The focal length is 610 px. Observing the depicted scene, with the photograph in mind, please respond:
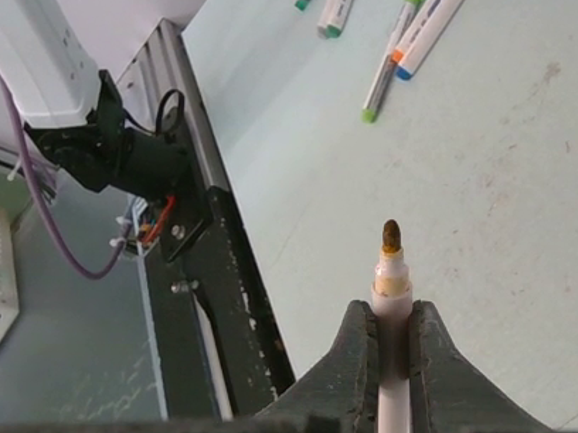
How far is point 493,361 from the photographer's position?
31.9cm

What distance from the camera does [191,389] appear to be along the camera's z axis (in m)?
0.52

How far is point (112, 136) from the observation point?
0.59 meters

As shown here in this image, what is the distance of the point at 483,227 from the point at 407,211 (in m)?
0.07

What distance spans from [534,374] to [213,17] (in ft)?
1.99

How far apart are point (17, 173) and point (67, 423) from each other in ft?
1.51

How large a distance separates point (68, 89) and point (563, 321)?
16.44 inches

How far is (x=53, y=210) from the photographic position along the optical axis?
3.072 ft

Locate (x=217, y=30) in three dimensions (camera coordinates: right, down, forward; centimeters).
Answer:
(-7.9, -21.6, 74.4)

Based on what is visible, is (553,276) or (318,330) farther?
(318,330)

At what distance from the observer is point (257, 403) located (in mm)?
455

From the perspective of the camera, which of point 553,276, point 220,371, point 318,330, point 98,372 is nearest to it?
point 553,276

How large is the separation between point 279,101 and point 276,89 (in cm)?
1.7

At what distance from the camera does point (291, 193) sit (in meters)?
0.52

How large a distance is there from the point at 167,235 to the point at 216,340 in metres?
0.15

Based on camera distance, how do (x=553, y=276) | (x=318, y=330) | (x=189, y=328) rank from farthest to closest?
(x=189, y=328) > (x=318, y=330) > (x=553, y=276)

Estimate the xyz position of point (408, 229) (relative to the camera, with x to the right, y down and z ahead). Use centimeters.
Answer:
(8.1, 0.9, 40.2)

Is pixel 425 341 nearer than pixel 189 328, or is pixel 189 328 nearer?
pixel 425 341

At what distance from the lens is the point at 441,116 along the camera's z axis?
0.41m

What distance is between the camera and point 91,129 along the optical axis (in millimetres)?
562

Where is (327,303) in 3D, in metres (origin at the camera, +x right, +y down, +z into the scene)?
(0.029, 0.063, 0.439)

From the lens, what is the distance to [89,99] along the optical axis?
1.807 feet
